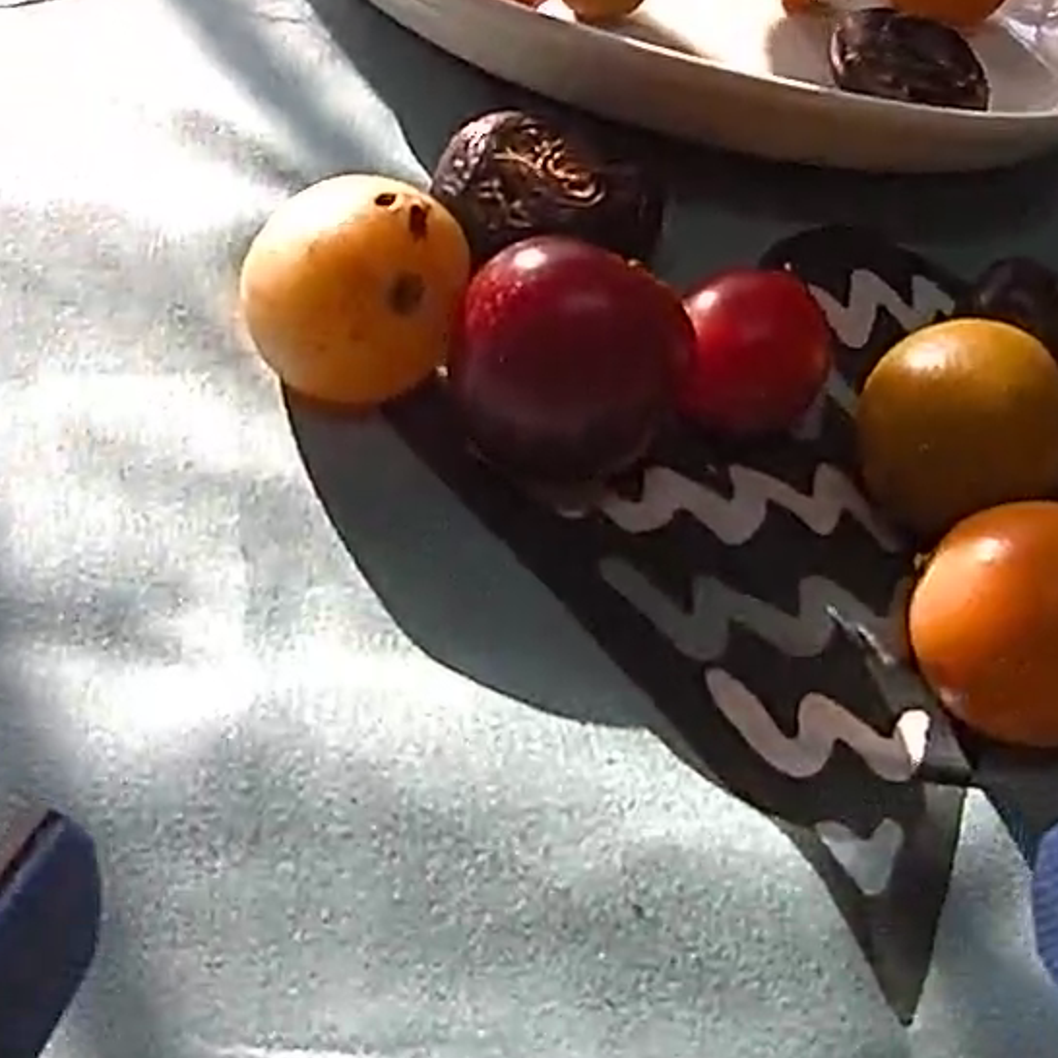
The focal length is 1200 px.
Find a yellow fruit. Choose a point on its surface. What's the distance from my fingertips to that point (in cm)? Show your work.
Where the fingertips would meet: pixel (560, 791), depth ≈ 13.1 cm
Yellow fruit: pixel (351, 285), depth ≈ 18.4 cm
Ahead = object depth − fingertip depth = 18.4 − 13.1 = 5.3 cm
Right of the fingertips ≈ -3.3 cm
Down from the fingertips ≈ -6.5 cm
Distance = √(ahead² + right² + down²) = √(5.3² + (-3.3)² + (-6.5)²) = 9.0 cm
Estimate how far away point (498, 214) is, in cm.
21.5
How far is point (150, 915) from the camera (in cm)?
13.5
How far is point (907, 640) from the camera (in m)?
0.190
